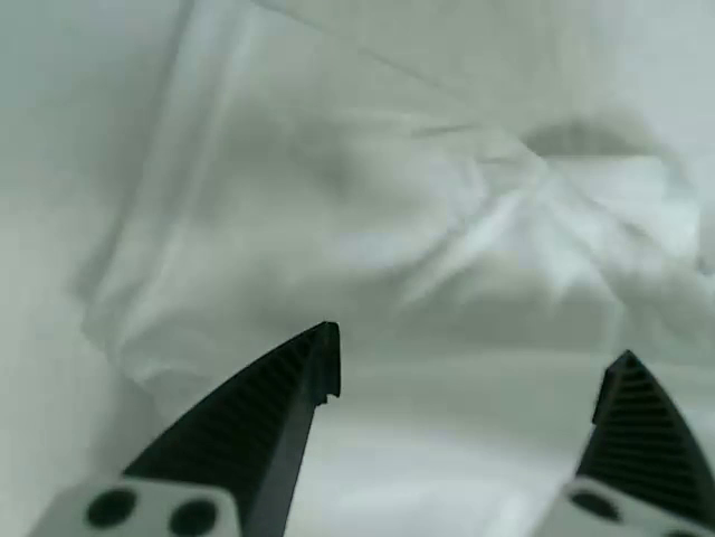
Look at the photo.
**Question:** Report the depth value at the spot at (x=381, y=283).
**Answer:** 0.17 metres

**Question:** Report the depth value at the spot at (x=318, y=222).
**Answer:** 0.17 metres

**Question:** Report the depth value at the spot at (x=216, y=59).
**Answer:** 0.15 metres

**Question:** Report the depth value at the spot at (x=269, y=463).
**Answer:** 0.09 metres

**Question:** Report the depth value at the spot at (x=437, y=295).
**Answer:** 0.18 metres

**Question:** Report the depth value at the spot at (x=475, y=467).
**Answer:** 0.20 metres

